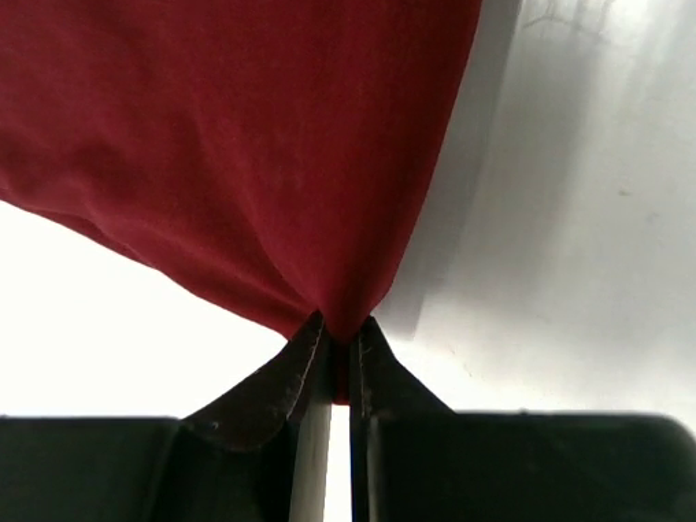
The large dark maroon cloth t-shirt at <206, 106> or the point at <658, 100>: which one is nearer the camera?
point at <658, 100>
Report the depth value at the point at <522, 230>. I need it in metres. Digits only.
0.137
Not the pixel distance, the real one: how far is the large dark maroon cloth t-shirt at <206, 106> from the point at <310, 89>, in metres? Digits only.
0.035
